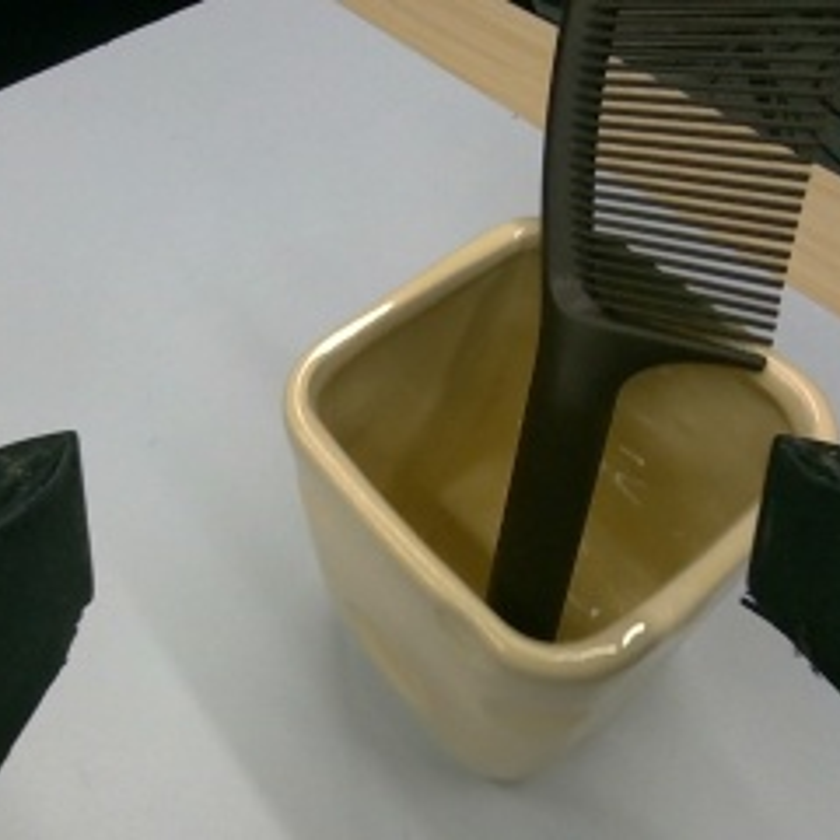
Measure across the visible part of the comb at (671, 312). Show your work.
Actual size ≈ 4.5 cm
Endpoints: (542, 278), (772, 340)
Apparent size = √((772 − 542)² + (340 − 278)²) = 238 px
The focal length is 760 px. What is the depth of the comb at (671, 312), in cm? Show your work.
Distance = focal length × actual size / apparent size = 760 × 4.5 / 238 = 14.4 cm
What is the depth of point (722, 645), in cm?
21.9
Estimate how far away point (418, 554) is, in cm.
12.3
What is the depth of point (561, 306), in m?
0.15
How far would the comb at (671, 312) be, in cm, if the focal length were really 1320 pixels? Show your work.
Distance = focal length × actual size / apparent size = 1320 × 4.5 / 238 = 25.0 cm
